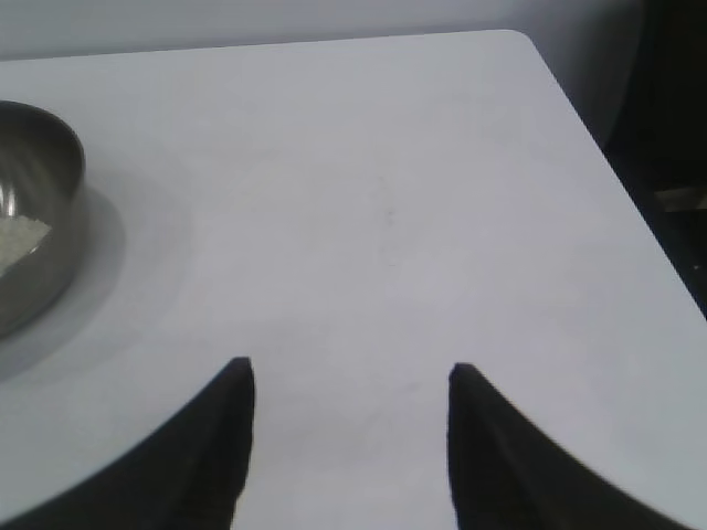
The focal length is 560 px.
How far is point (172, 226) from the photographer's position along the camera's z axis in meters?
0.445

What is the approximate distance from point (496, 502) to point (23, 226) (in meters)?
0.456

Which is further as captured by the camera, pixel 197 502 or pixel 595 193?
pixel 595 193

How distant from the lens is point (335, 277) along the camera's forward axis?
1.325ft

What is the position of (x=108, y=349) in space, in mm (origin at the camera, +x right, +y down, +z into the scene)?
(-163, 63, 375)

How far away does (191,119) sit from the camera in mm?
536

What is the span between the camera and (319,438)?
0.328 metres

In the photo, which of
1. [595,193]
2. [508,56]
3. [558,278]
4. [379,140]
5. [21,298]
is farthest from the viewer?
[508,56]

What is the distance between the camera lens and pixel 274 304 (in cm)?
39.2

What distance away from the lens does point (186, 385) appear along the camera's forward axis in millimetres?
354

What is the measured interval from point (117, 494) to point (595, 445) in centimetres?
30.5

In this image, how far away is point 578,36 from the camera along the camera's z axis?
68.5 cm

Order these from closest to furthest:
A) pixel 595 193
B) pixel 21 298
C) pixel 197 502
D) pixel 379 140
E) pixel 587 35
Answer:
1. pixel 197 502
2. pixel 21 298
3. pixel 595 193
4. pixel 379 140
5. pixel 587 35

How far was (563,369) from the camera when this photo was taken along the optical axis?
1.144 feet

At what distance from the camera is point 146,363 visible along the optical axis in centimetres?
36.6

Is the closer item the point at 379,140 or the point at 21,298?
the point at 21,298

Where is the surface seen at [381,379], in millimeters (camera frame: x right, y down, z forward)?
(15, 78, 350)

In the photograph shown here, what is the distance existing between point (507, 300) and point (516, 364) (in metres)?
0.048

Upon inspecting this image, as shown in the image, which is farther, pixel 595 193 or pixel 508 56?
pixel 508 56

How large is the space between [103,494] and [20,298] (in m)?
0.326

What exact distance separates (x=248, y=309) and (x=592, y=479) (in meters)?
0.328

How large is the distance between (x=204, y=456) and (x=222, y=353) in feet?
0.955

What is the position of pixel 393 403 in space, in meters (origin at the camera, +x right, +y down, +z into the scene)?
(0.022, 0.090, 0.339)
